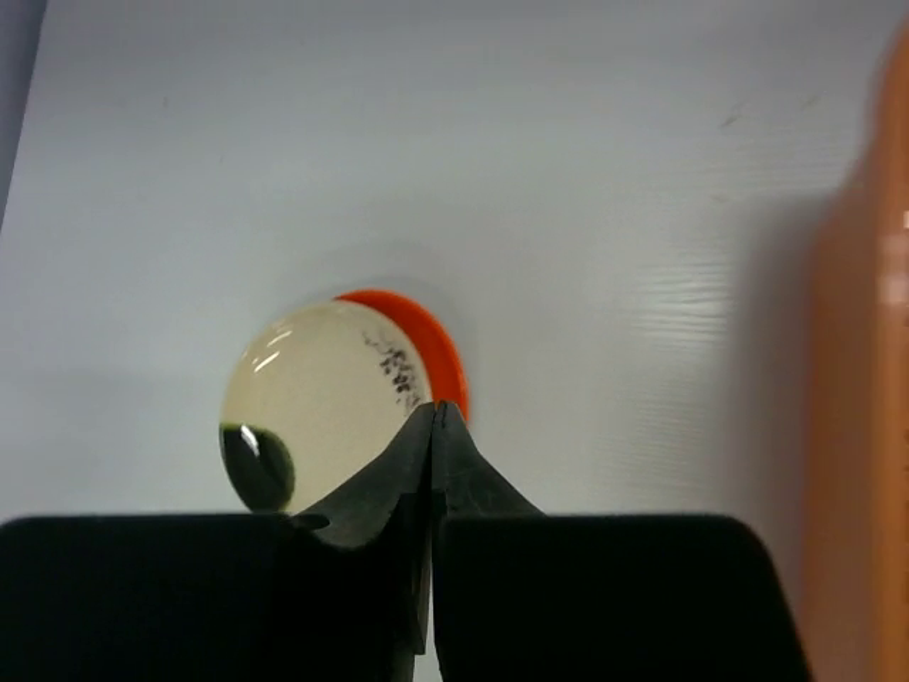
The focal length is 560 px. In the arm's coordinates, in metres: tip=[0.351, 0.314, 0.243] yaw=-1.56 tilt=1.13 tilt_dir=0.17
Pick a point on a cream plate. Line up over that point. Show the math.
Cream plate: pixel (318, 398)
Where the gripper would land: (558, 451)
Offset right in the image: about -0.159 m
Offset up in the image: about 0.038 m
Image right, in the arm's axes = (cos(yaw), sin(yaw)) = (cos(-1.56), sin(-1.56)) = (0.011, -1.000)
Image up, in the arm's axes = (-sin(yaw), cos(yaw)) = (1.000, 0.011)
Move = offset right * image right + offset up * image up = -0.159 * (0.011, -1.000) + 0.038 * (1.000, 0.011) = (0.036, 0.159) m
Target = tip + move = (0.351, 0.314) + (0.036, 0.159) = (0.387, 0.473) m
Distance to move = sqrt(0.036^2 + 0.159^2) = 0.163 m
Lined up already (within 0.02 m)? 0.163 >= 0.02, so no
